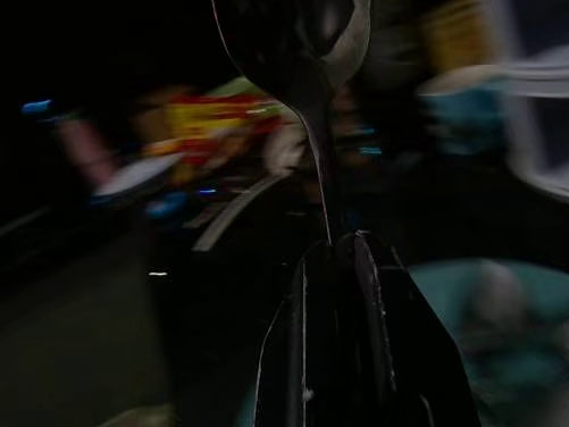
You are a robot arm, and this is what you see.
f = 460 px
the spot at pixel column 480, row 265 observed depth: 12.3 inches
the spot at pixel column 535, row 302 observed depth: 10.5 inches
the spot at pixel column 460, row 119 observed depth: 20.2 inches
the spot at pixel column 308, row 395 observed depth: 2.6 inches
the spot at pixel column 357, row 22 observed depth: 5.2 inches
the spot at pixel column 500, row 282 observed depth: 11.5 inches
